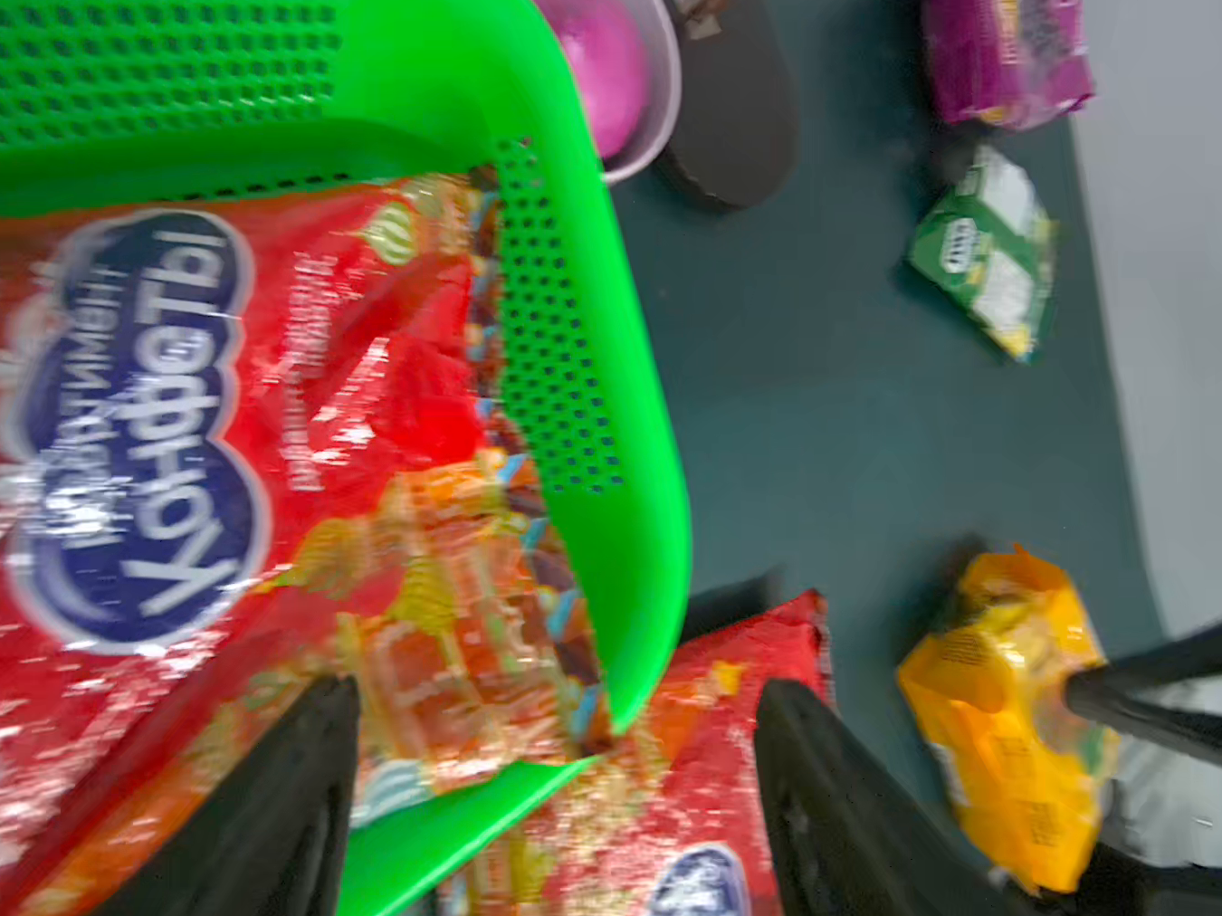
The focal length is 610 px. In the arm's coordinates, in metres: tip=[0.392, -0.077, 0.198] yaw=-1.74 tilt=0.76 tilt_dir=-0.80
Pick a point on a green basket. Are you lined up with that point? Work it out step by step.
Green basket: pixel (3, 35)
Going straight down, the gripper lands at: (380, 580)
Error right in the image: about -0.106 m
Error up in the image: about 0.145 m
Image right, in the arm's axes = (cos(yaw), sin(yaw)) = (cos(-1.74), sin(-1.74)) = (-0.168, -0.986)
Image up, in the arm's axes = (-sin(yaw), cos(yaw)) = (0.986, -0.168)
Move = error right * image right + error up * image up = -0.106 * (-0.168, -0.986) + 0.145 * (0.986, -0.168) = (0.161, 0.080) m
New position = tip + move = (0.392, -0.077) + (0.161, 0.080) = (0.553, 0.003) m
Length of the move = sqrt(0.161^2 + 0.080^2) = 0.180 m
Lined up (within 0.02 m)? 0.180 >= 0.02, so no
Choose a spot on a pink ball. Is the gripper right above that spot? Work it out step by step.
Pink ball: pixel (595, 28)
Going straight down, the gripper lands at: (380, 580)
Error right in the image: about 0.077 m
Error up in the image: about 0.200 m
Image right, in the arm's axes = (cos(yaw), sin(yaw)) = (cos(-1.74), sin(-1.74)) = (-0.168, -0.986)
Image up, in the arm's axes = (-sin(yaw), cos(yaw)) = (0.986, -0.168)
Move = error right * image right + error up * image up = 0.077 * (-0.168, -0.986) + 0.200 * (0.986, -0.168) = (0.184, -0.110) m
New position = tip + move = (0.392, -0.077) + (0.184, -0.110) = (0.576, -0.187) m
Length of the move = sqrt(0.184^2 + (-0.110)^2) = 0.214 m
Lined up (within 0.02 m)? 0.214 >= 0.02, so no
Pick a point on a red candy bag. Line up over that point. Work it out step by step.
Red candy bag: pixel (111, 469)
Going straight down, the gripper lands at: (380, 580)
Error right in the image: about -0.073 m
Error up in the image: about 0.034 m
Image right, in the arm's axes = (cos(yaw), sin(yaw)) = (cos(-1.74), sin(-1.74)) = (-0.168, -0.986)
Image up, in the arm's axes = (-sin(yaw), cos(yaw)) = (0.986, -0.168)
Move = error right * image right + error up * image up = -0.073 * (-0.168, -0.986) + 0.034 * (0.986, -0.168) = (0.046, 0.066) m
New position = tip + move = (0.392, -0.077) + (0.046, 0.066) = (0.438, -0.011) m
Length of the move = sqrt(0.046^2 + 0.066^2) = 0.080 m
Lined up before the move (within 0.02 m)? 0.080 >= 0.02, so no
